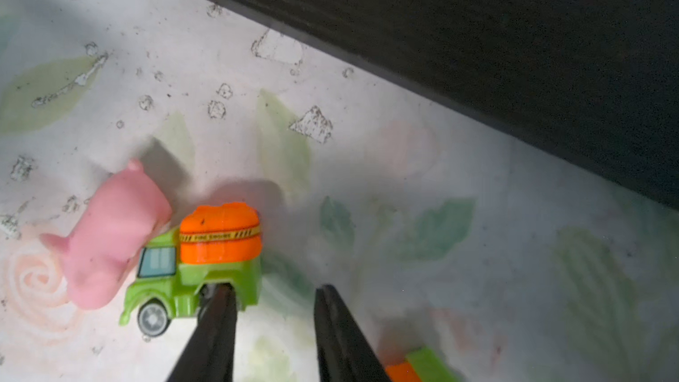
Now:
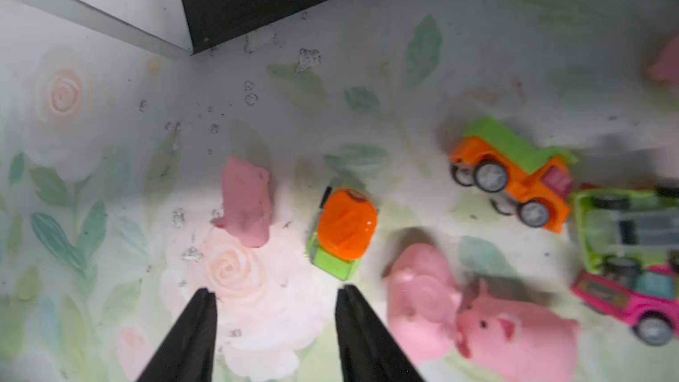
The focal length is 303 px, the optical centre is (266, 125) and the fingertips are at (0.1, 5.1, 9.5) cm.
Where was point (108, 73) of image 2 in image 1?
out of view
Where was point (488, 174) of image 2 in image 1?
out of view
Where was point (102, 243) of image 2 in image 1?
out of view
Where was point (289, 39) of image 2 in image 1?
[310, 82]
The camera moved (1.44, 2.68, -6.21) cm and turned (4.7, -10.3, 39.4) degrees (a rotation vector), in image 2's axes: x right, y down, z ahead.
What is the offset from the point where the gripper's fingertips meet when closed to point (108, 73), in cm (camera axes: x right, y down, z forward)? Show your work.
Match in image 1: out of view, so can't triangulate
Depth by eye ~ 22.5 cm
Right of the camera ~ -11.8 cm
Down from the camera ~ -3.6 cm
From the fingertips = (right, down, depth) - fingertips = (-11.8, -3.6, 22.5) - (0.1, 5.1, 9.5) = (-11.9, -8.7, 13.0) cm
Between the fingers? no
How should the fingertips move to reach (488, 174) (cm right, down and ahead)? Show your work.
Match in image 1: out of view, so can't triangulate
Depth by eye ~ 13.4 cm
Right of the camera ~ 9.9 cm
Down from the camera ~ 2.0 cm
From the fingertips = (right, down, depth) - fingertips = (9.9, 2.0, 13.4) - (0.1, 5.1, 9.5) = (9.8, -3.1, 3.9) cm
Between the fingers? no
